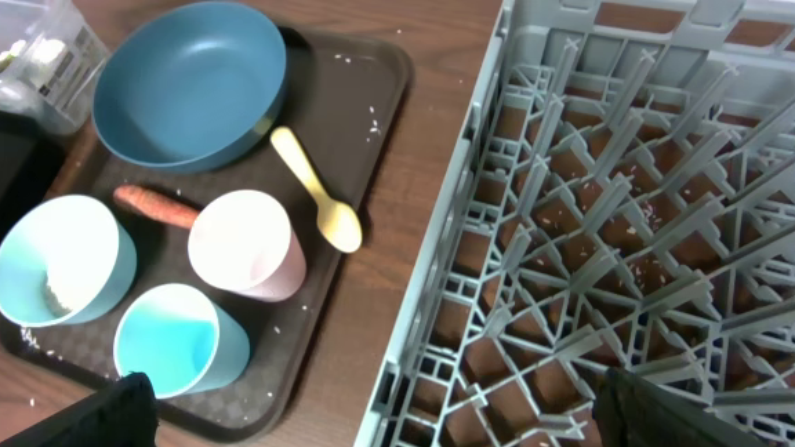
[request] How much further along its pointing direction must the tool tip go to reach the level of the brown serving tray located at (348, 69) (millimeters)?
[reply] Approx. 435 mm.
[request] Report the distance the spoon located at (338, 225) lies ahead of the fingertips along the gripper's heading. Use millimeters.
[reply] Approx. 286 mm.
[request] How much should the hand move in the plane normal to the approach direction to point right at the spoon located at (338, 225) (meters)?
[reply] Left by 0.026 m; down by 0.073 m.
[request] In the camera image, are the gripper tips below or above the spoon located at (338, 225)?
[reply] Below.
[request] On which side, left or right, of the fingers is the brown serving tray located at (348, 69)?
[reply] Left.
